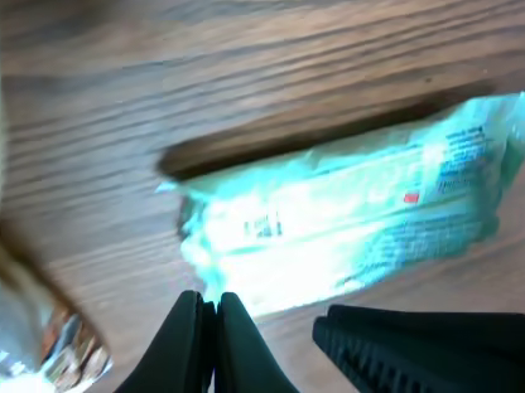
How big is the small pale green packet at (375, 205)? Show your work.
Actual span ~ 12.9 cm
Edge pixels: (187, 259), (521, 164)
Apparent span = sqrt((521 - 187)**2 + (259 - 164)**2) = 347 px
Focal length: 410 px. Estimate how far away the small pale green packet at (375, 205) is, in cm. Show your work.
Depth = focal length * actual span / apparent span = 410 * 12.9 / 347 = 15.2 cm
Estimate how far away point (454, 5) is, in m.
0.128
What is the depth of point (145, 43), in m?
0.113
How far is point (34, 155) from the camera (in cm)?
12.7
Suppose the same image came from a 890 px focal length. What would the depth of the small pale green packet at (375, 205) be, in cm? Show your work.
Depth = focal length * actual span / apparent span = 890 * 12.9 / 347 = 33.1 cm
